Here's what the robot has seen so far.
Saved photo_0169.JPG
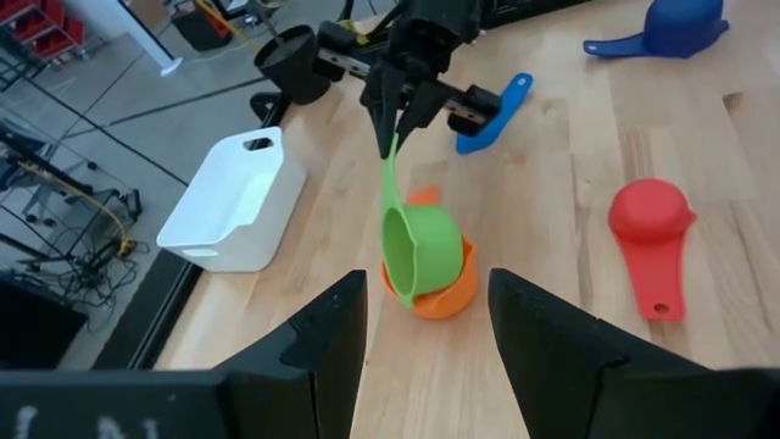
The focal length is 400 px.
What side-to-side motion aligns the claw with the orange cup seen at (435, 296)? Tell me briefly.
2.5 centimetres right, more or less.

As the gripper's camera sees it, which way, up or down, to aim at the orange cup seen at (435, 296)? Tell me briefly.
Looks like down.

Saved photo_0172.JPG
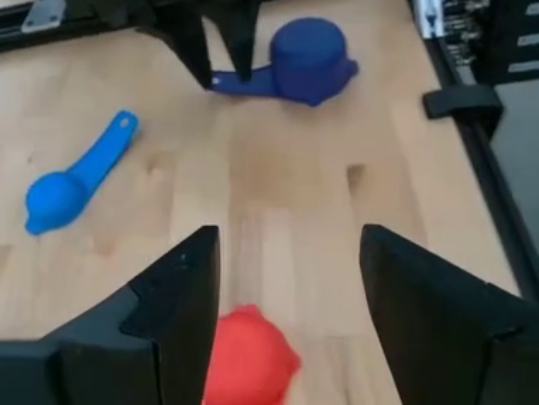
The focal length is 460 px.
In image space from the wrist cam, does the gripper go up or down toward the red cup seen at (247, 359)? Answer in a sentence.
I'd say down.

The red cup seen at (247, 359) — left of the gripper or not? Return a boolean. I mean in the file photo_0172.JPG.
true

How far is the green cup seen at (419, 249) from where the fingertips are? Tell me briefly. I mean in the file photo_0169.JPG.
Around 20.0 centimetres, I'd say.

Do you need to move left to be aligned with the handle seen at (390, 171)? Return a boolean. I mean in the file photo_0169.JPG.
true

